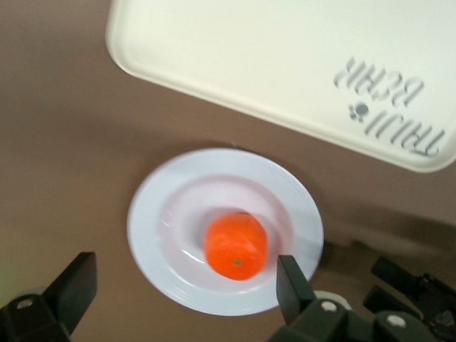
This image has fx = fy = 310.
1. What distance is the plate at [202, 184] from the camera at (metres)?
I'd say 0.352 metres.
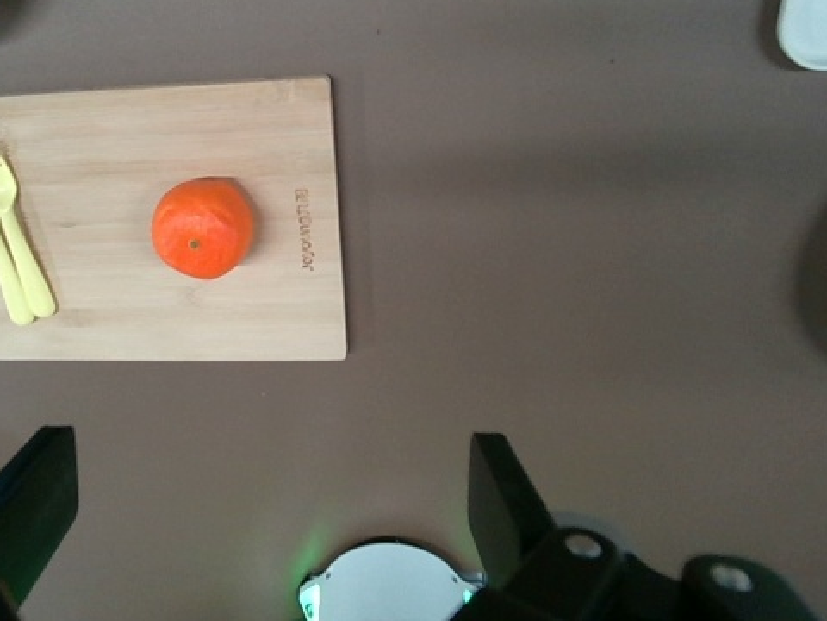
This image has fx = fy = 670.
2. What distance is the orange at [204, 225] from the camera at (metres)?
I'd say 0.474 metres.
